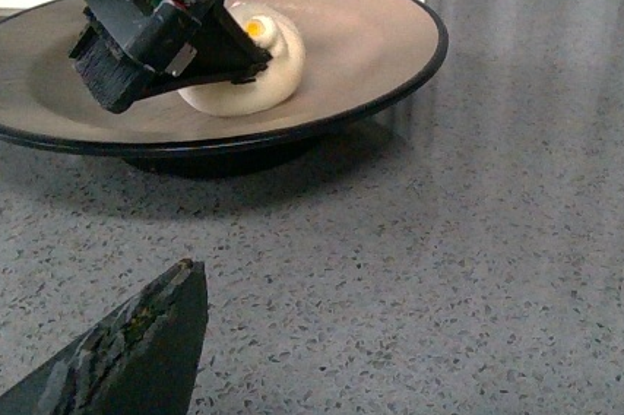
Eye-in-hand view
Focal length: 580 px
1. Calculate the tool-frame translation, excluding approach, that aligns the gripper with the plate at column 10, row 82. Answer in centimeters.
Go 17.6 centimetres to the left and 3.5 centimetres down.
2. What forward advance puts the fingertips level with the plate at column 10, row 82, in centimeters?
About 16.4 centimetres along the axis.
